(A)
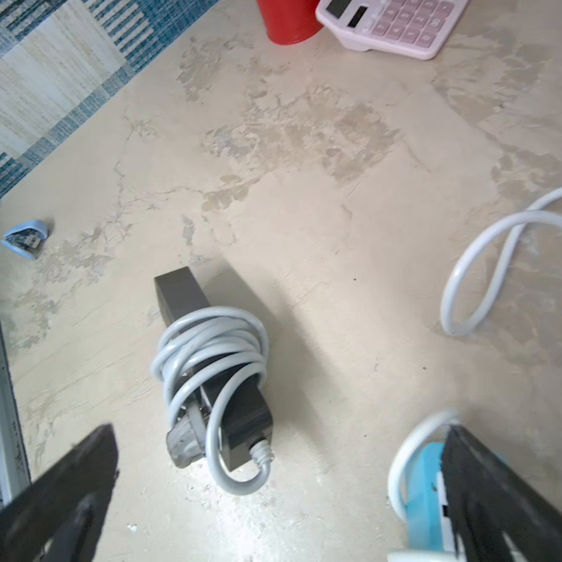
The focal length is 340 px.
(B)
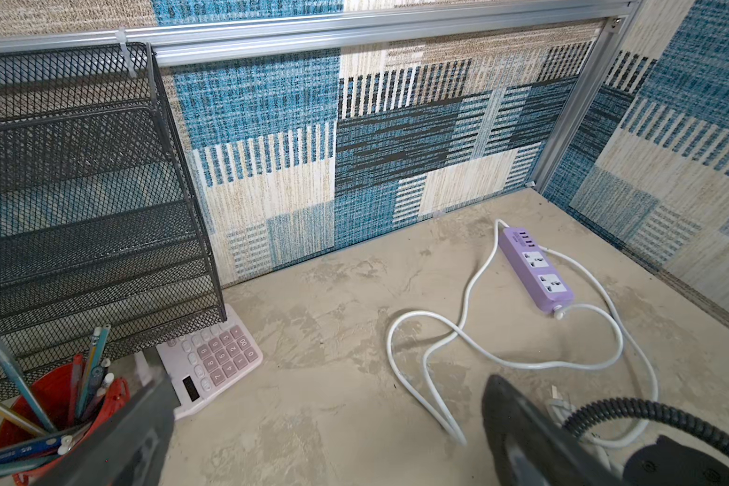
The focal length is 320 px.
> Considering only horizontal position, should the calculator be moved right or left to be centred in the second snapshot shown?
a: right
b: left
a
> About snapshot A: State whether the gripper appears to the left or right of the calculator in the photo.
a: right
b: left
b
